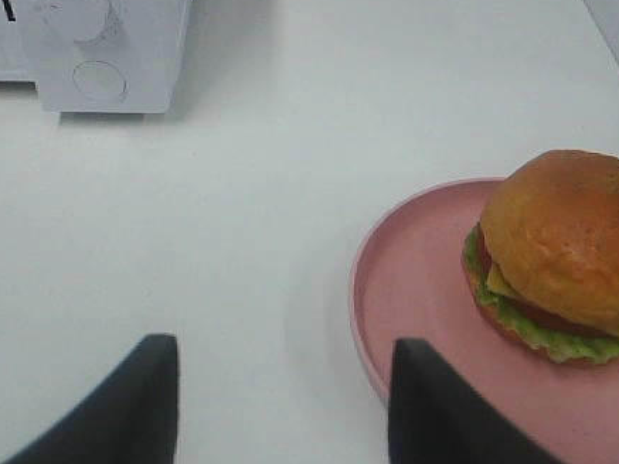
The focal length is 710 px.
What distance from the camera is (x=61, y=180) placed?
1.612 ft

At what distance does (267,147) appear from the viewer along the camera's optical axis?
20.36 inches

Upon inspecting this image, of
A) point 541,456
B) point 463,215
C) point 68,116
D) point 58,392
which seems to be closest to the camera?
point 541,456

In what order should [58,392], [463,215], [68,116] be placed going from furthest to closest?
[68,116] > [463,215] > [58,392]

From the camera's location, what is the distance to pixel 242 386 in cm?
39.1

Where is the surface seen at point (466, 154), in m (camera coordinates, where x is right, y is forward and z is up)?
(0.114, 0.517, 0.056)

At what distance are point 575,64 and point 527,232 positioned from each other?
29.0 cm

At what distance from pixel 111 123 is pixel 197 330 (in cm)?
20.1

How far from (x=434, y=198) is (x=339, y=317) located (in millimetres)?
98

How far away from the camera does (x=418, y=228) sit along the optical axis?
0.448 meters

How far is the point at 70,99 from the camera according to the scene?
506 mm

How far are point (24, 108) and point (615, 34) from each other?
498 millimetres

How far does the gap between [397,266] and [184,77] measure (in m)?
0.254

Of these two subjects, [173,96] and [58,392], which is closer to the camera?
[58,392]

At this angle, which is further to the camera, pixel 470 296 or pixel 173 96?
pixel 173 96

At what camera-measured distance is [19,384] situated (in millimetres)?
389

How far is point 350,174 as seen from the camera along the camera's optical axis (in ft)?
1.645

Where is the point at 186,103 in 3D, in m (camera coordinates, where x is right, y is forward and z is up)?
(-0.097, 0.549, 0.100)

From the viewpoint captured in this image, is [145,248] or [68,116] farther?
[68,116]

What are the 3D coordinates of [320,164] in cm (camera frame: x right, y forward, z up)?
(0.8, 50.7, 4.8)

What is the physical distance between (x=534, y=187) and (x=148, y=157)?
0.273 metres

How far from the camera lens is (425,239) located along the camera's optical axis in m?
0.448

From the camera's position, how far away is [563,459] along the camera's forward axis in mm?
365
